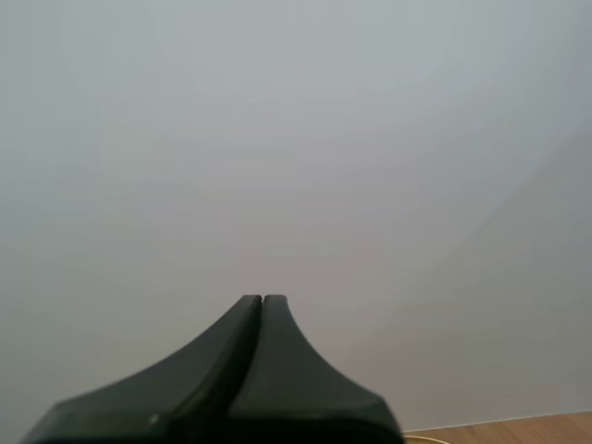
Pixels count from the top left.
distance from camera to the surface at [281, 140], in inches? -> Depth: 19 in.
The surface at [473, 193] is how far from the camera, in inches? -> About 19 in from the camera.
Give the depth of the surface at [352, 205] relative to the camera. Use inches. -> 19 in or so.
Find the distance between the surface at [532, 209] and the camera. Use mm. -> Estimated at 479 mm.
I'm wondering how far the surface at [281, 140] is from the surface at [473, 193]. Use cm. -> I'd say 26 cm.
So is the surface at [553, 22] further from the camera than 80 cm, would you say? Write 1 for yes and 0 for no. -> 0
